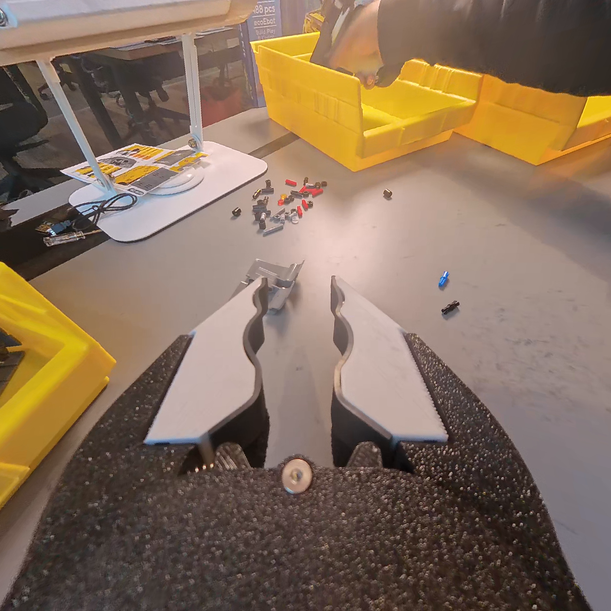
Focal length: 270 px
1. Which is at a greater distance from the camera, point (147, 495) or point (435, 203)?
point (435, 203)
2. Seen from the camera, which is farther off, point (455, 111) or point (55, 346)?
point (455, 111)
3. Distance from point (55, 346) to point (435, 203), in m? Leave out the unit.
0.378
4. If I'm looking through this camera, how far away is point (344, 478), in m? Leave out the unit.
0.052
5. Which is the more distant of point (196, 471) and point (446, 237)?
point (446, 237)
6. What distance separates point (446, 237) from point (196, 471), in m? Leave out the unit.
0.299
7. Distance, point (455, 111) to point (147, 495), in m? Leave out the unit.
0.490
